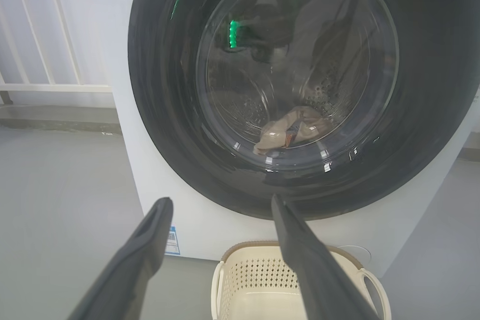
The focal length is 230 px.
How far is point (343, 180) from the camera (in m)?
0.397
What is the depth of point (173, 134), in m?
0.391
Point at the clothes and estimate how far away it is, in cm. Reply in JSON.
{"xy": [288, 130], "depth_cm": 44.5}
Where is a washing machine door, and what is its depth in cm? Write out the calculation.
Location: (162, 90)
Opposite edges: (138, 108), (467, 108)
Size in the image = 467 - 138 = 329 px
True size: about 47.3 cm
Depth = focal length * true size / size in the image = 230 * 47.3 / 329 = 33.1 cm
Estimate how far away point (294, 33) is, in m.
0.329
